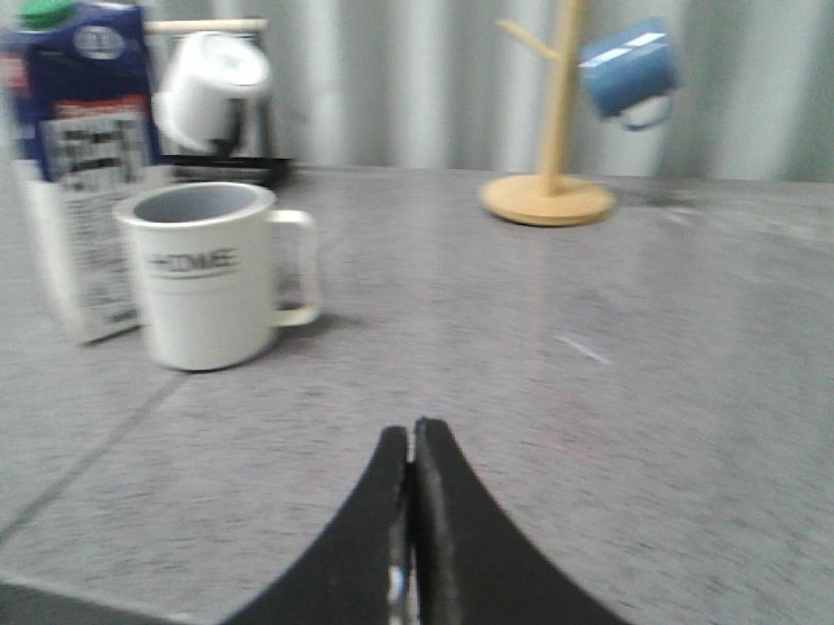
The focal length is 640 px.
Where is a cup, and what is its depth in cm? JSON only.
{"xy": [198, 240], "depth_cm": 34.9}
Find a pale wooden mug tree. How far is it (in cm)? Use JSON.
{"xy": [545, 198], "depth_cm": 63.0}
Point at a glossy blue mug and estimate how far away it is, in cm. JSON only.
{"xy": [627, 68], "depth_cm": 53.9}
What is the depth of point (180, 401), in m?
0.365
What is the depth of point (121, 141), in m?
0.393
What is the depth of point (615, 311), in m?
0.445
